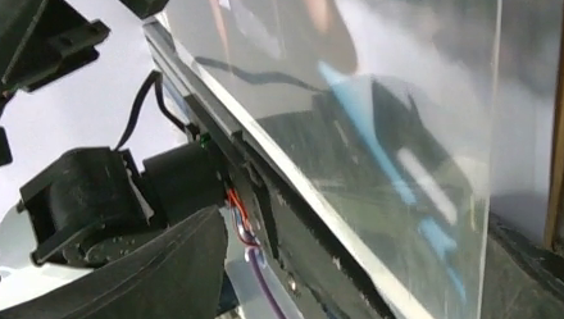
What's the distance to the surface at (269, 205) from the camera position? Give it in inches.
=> 15.9 in
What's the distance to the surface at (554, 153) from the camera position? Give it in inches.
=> 4.4 in
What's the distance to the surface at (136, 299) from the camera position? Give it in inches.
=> 3.6 in
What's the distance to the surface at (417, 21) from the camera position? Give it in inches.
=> 5.5 in
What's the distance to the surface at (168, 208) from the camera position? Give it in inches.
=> 17.6 in
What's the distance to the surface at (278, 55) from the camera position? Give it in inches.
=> 9.9 in
